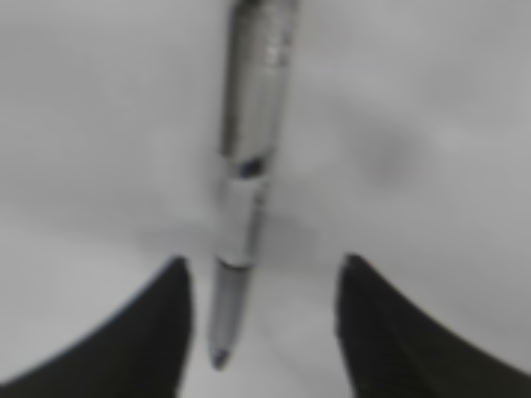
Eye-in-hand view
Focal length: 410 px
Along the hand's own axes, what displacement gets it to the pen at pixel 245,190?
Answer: 0.5 centimeters left, then 1.9 centimeters up, then 1.4 centimeters forward
